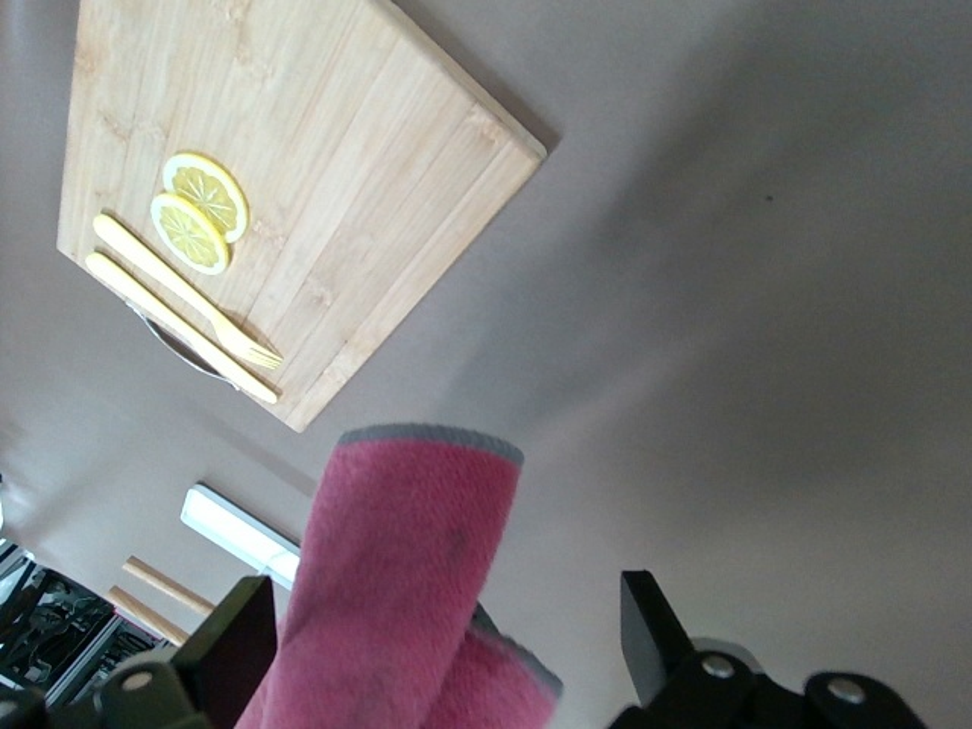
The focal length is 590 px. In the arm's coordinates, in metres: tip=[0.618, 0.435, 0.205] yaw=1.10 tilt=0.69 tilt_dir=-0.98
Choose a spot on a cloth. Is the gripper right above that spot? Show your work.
Cloth: pixel (398, 585)
Where the gripper would land: (450, 580)
Gap right in the image ≈ -0.012 m
Gap up in the image ≈ 0.004 m
Image right, in the arm's axes = (cos(yaw), sin(yaw)) = (cos(1.10), sin(1.10)) = (0.454, 0.891)
Image up, in the arm's axes = (-sin(yaw), cos(yaw)) = (-0.891, 0.454)
Move = gap right × image right + gap up × image up = -0.012 × (0.454, 0.891) + 0.004 × (-0.891, 0.454) = (-0.009, -0.009) m
Target = tip + move = (0.618, 0.435) + (-0.009, -0.009) = (0.609, 0.426) m
Distance to move = √((-0.009)² + (-0.009)²) = 0.013 m
Lined up (within 0.02 m)? 0.013 < 0.02, so yes
